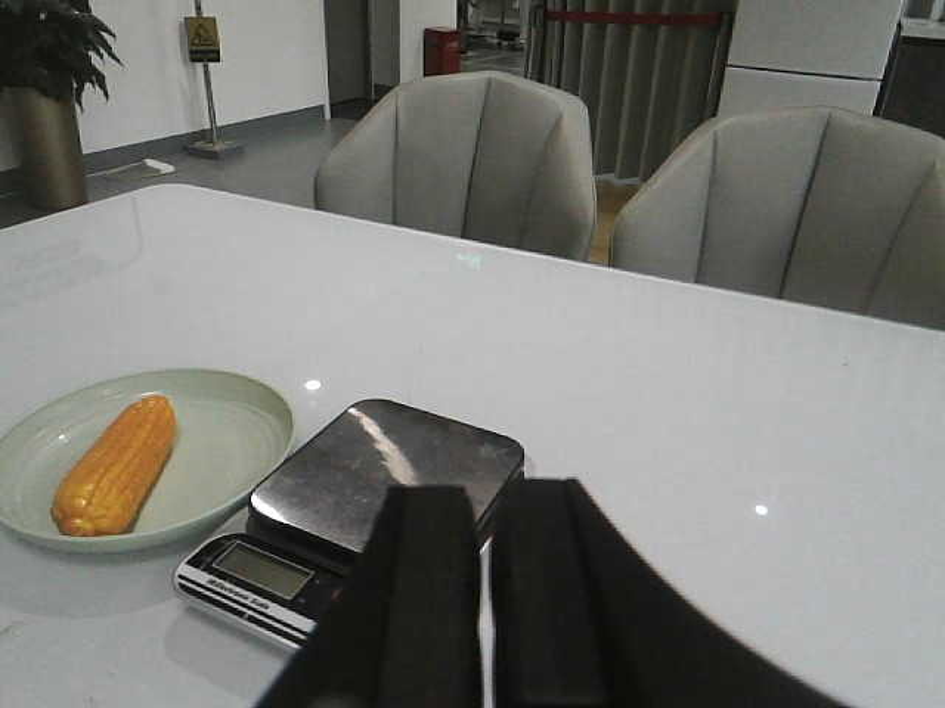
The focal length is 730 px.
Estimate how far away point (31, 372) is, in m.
0.63
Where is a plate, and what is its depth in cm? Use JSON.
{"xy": [234, 421], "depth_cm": 56.0}
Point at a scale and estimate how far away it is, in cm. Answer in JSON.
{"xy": [267, 574], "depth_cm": 40.1}
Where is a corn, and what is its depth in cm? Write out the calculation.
Position in the image: (104, 493)
Edges: (89, 452), (153, 486)
Apparent size = sqrt((153 - 89)^2 + (486 - 452)^2) = 72 px
Actual size: about 4.4 cm
Distance from the camera = focal length * actual size / apparent size = 730 * 4.4 / 72 = 44.6 cm
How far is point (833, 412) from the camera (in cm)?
61.7
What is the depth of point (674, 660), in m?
0.07
